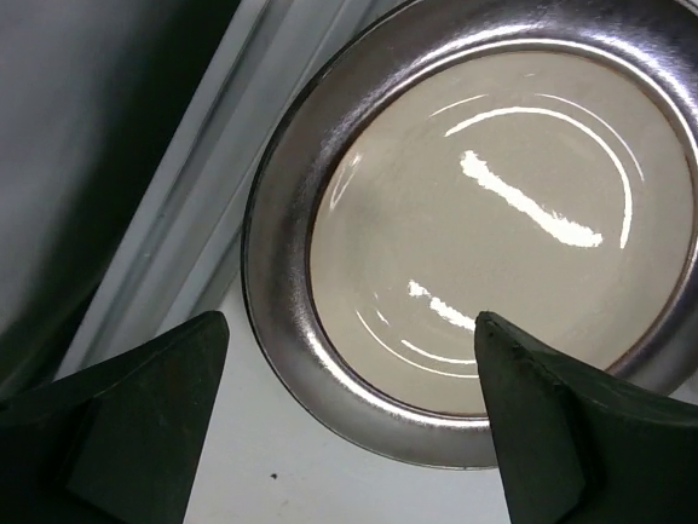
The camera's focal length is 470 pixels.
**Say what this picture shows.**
A gripper's two dark fingers are positioned at a shiny cream plate with a dark rim on a white surface.

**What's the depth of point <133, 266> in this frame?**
25 cm

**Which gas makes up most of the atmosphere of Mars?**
Carbon dioxide

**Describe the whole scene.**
A round plate with a glossy cream center and a dark, metallic-looking rim rests on a white surface. Two dark gripper fingers reach in from the bottom of the view, one of them overlapping the plate. Pale ridged edging runs diagonally on the left, with a dark, shadowy area beyond it.

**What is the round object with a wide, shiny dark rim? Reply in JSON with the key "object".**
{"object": "plate"}

